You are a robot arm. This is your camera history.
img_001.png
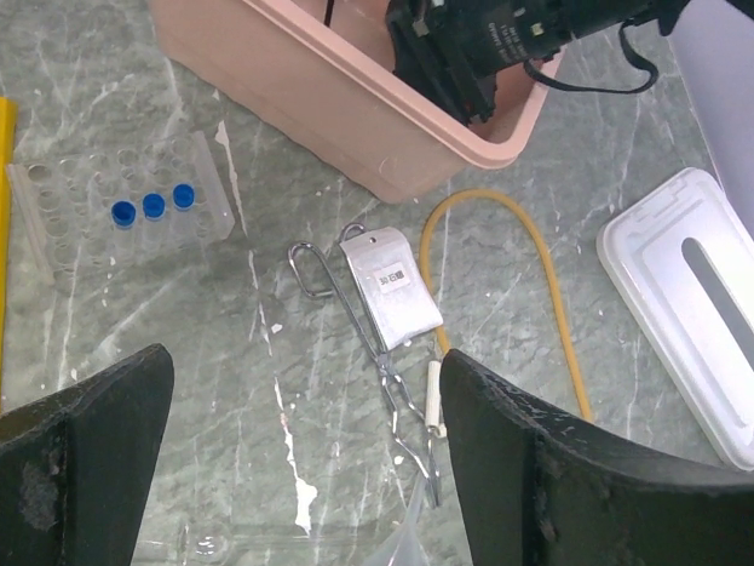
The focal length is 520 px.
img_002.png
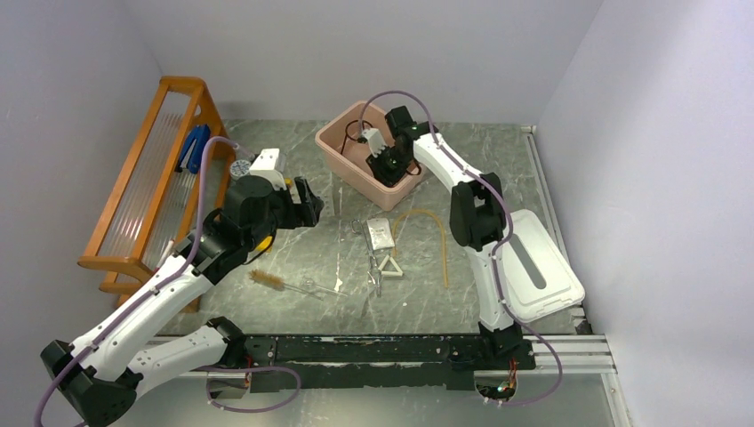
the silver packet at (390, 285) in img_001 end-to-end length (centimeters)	10
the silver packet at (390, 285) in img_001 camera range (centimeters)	43
